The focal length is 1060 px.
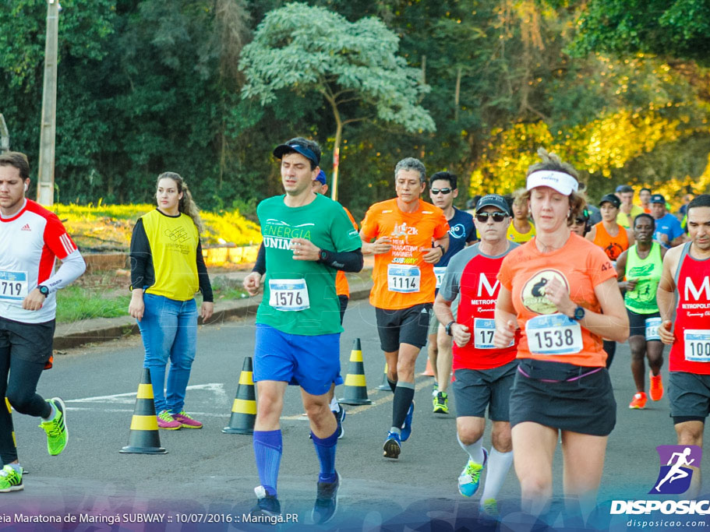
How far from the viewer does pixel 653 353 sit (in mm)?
8992

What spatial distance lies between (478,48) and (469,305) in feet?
91.3

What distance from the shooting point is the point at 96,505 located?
526 centimetres

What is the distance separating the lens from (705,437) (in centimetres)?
813

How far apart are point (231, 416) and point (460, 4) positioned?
27.2 m

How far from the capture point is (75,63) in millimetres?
28235

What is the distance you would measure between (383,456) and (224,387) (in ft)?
9.95

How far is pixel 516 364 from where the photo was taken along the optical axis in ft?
19.1

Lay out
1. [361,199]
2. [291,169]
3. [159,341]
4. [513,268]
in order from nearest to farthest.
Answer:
[513,268] < [291,169] < [159,341] < [361,199]

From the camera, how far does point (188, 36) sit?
27.6 m

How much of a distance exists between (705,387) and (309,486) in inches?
90.3

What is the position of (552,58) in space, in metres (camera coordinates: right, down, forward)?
(6.28, -6.60, 33.68)

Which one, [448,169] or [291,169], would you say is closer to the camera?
[291,169]

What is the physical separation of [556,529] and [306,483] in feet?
7.73

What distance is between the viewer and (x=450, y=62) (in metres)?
32.7

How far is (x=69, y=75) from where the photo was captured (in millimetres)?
28502

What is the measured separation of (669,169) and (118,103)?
79.1 ft

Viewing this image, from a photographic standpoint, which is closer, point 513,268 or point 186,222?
point 513,268

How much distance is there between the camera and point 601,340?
435 centimetres

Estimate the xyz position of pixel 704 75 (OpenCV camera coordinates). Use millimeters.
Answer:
(12420, -6749, 37517)

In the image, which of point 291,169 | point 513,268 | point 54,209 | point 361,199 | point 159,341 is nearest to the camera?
point 513,268

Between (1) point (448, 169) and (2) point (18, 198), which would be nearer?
(2) point (18, 198)

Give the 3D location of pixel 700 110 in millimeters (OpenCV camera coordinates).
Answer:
(12661, -5688, 38765)
